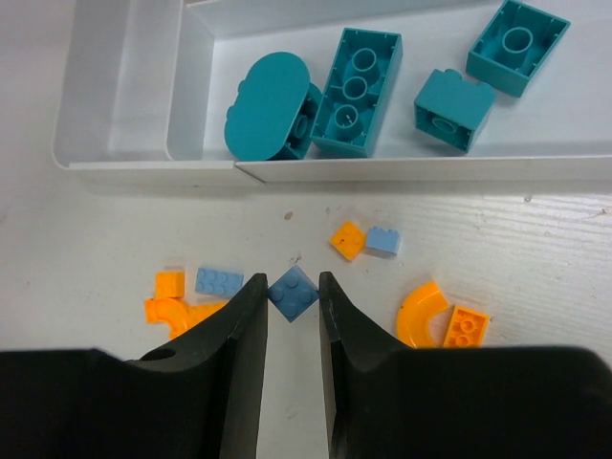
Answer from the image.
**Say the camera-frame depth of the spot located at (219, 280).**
23.5 cm

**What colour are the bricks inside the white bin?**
Teal

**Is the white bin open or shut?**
Open

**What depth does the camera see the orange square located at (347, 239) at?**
20.6 cm

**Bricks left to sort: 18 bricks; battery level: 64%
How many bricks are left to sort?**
There are 18 bricks left to sort.

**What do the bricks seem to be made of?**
They seem to be made of plastic.

